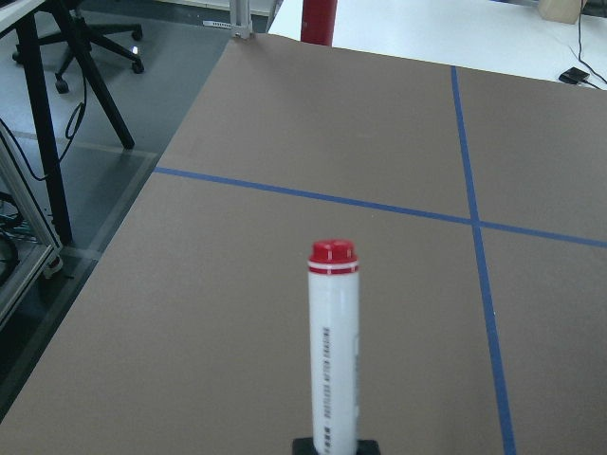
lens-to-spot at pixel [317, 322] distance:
14.0 cm.
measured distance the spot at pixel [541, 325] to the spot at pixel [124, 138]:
168.0 cm.
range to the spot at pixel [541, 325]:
44.3 cm.
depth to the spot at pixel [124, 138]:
175.1 cm.
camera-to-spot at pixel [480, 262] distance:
49.1 cm.
